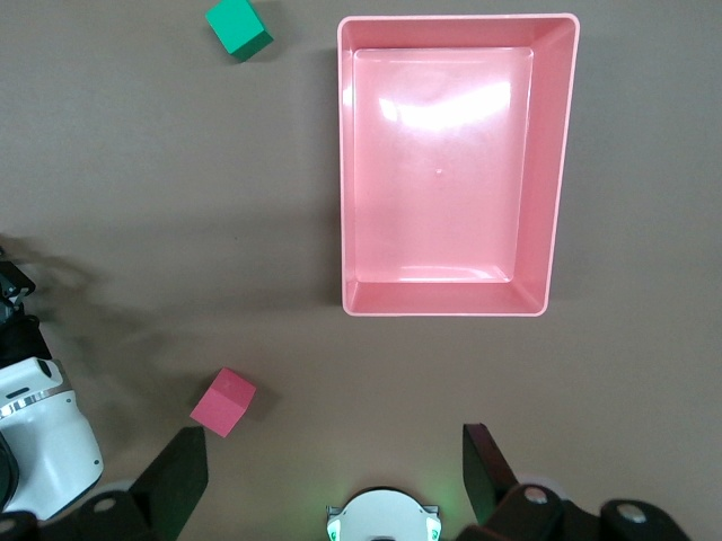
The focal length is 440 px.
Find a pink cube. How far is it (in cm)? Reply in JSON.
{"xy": [221, 400], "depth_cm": 61.1}
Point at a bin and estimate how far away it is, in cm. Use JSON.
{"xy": [560, 168], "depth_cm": 47.1}
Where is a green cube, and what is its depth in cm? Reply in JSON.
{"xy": [238, 27], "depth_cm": 47.8}
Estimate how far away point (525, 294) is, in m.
0.56
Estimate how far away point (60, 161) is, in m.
0.57
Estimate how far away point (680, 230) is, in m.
0.58
